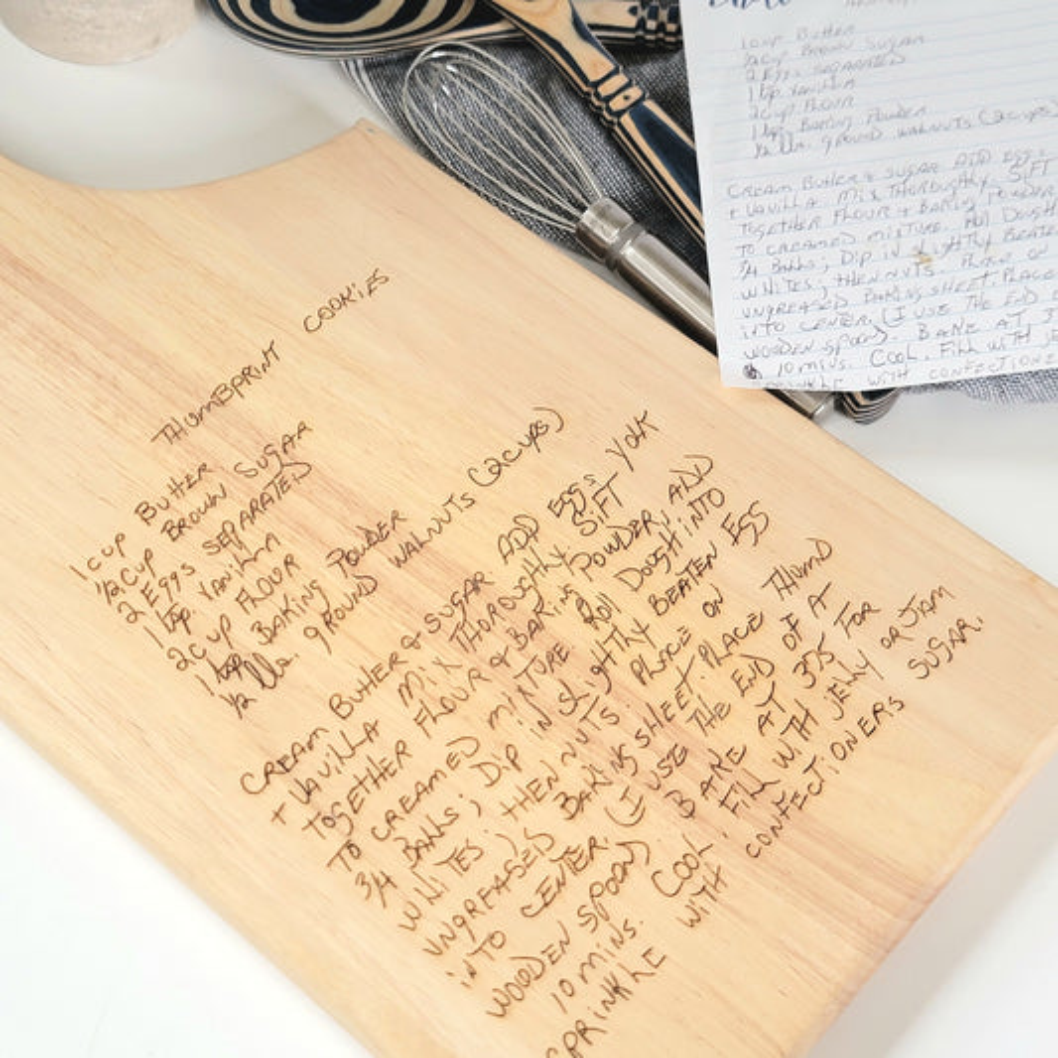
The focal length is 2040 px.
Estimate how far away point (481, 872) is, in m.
0.645
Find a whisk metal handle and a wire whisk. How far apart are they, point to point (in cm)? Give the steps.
Whisk metal handle: at (665, 282), depth ≈ 75.0 cm
Wire whisk: at (548, 179), depth ≈ 78.5 cm
Offset across the image ≈ 6.1 cm
Depth offset = 78.5 - 75.0 = 3.5 cm
Distance = √(offset across the image² + depth offset²) = √(6.1² + 3.5²) = 7.0 cm
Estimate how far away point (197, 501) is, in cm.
68.8
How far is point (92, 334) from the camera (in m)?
0.707
